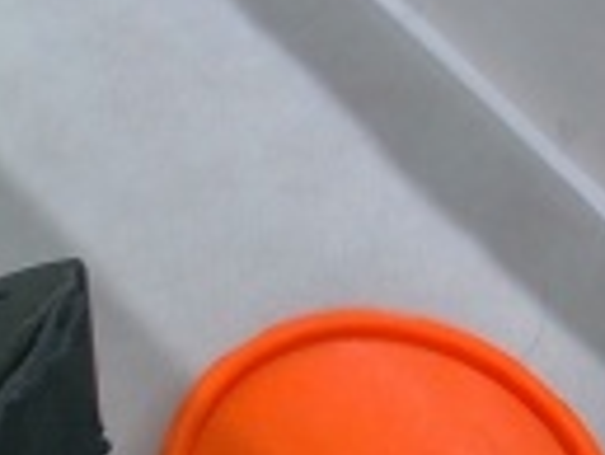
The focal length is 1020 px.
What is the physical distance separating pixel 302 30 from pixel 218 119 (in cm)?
6.0

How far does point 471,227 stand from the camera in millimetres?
393

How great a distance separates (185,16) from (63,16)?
0.048m

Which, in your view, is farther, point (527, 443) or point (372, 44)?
point (372, 44)

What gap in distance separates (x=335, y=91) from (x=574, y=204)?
0.107 m

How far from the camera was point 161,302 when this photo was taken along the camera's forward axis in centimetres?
35.9

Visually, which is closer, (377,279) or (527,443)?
(527,443)

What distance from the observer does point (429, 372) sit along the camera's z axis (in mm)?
315

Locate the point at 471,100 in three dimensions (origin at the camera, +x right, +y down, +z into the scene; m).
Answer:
(0.071, -0.053, 0.423)

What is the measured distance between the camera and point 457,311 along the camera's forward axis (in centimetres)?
37.4

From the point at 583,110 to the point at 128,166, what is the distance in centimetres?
17.6

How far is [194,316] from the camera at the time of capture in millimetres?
358

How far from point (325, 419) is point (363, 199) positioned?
0.112 meters

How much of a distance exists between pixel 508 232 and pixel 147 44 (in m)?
0.162

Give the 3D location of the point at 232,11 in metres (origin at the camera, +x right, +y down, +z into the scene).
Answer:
(-0.028, -0.090, 0.429)

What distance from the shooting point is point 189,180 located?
385 millimetres

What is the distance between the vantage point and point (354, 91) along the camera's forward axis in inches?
16.44

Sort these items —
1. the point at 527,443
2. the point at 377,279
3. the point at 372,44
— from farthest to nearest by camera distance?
1. the point at 372,44
2. the point at 377,279
3. the point at 527,443

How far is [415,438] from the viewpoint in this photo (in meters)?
0.306

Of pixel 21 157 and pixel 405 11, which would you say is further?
pixel 405 11

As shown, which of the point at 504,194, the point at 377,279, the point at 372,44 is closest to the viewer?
the point at 377,279

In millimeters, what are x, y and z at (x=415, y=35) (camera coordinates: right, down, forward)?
(49, -82, 437)

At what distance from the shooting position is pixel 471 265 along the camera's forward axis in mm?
384
